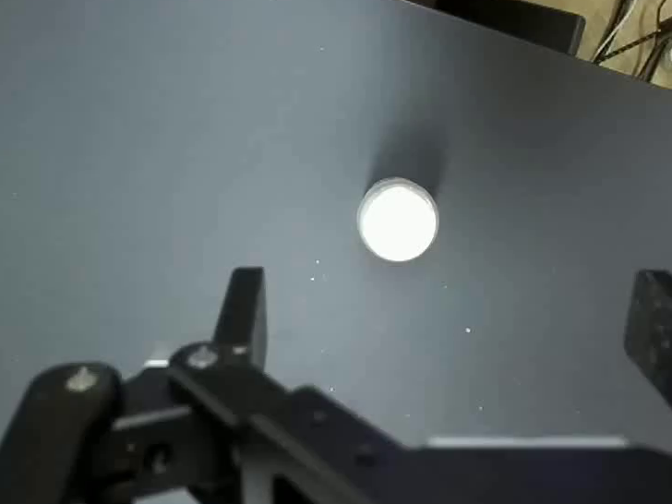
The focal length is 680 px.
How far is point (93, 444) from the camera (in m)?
0.096
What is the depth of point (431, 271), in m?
0.502
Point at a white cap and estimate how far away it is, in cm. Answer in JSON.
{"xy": [397, 209], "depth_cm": 39.1}
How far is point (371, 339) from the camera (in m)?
0.511
